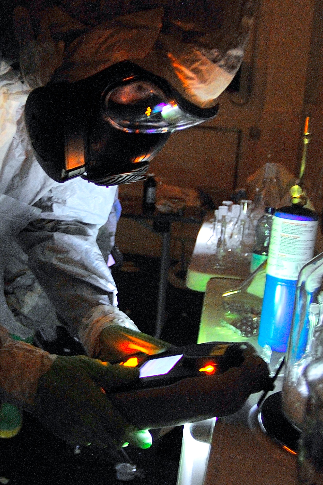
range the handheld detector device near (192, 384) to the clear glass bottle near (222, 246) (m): 0.802
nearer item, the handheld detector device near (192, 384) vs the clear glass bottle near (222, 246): handheld detector device
